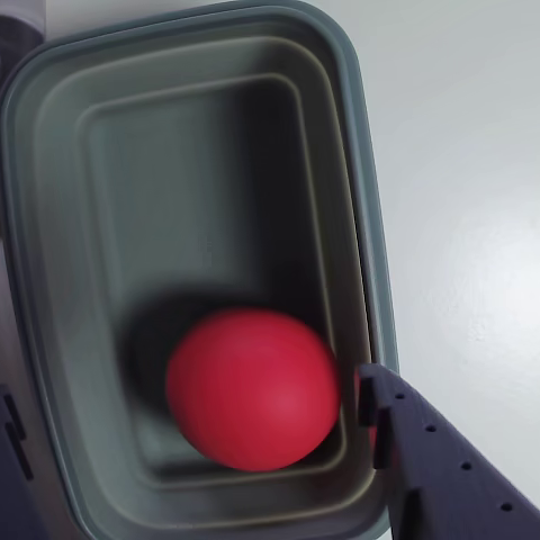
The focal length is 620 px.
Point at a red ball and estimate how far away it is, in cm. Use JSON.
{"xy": [252, 381], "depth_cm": 19.5}
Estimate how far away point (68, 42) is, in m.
0.171
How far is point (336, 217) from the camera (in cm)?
20.8
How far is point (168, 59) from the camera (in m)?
0.197
